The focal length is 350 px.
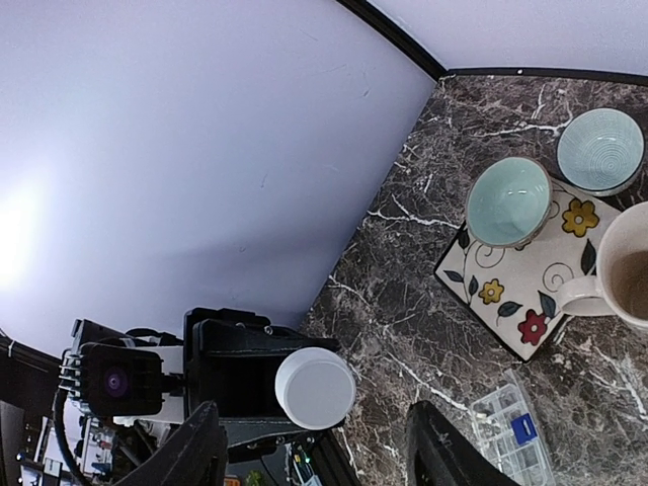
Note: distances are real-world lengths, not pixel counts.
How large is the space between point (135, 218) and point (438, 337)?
58.0cm

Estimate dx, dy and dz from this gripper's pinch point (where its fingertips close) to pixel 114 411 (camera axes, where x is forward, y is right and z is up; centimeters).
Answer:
(3.9, -9.5, -2.7)

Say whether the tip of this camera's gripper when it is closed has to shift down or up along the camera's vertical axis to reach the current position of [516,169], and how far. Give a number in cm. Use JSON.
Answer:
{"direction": "up", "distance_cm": 14.3}

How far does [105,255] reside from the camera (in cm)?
61.8

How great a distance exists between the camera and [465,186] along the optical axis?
1.704 ft

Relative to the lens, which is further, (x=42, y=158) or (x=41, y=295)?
(x=41, y=295)

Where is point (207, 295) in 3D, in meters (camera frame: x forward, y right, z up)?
(0.724, -0.233, -0.111)

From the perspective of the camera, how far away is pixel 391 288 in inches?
22.87

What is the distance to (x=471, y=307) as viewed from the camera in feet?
1.358

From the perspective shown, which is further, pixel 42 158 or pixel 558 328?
pixel 42 158

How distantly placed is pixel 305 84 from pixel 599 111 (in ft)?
1.722

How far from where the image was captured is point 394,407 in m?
0.469

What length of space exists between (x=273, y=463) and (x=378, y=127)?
0.764 metres

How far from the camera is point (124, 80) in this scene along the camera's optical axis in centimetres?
52.2

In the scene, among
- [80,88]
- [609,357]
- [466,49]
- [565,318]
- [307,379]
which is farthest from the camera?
[466,49]

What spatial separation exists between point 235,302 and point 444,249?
1.519 ft

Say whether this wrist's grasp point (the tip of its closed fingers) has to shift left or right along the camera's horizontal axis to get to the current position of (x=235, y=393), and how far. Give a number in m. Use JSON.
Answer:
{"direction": "left", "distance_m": 0.048}

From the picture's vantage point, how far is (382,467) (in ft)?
1.419

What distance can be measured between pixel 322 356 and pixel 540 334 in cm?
32.2

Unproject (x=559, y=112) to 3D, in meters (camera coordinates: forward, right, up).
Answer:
(0.397, 0.359, 0.192)

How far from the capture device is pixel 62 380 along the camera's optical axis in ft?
0.425

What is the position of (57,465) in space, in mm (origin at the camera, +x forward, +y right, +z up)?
(2105, -2351, -2020)

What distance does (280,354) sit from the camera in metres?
0.171

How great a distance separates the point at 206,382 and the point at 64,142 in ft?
1.939

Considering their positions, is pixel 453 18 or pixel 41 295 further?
pixel 41 295

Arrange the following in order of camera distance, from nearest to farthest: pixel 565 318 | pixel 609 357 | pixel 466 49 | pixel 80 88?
pixel 609 357, pixel 565 318, pixel 80 88, pixel 466 49

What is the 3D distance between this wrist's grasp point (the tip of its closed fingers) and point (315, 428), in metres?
0.027
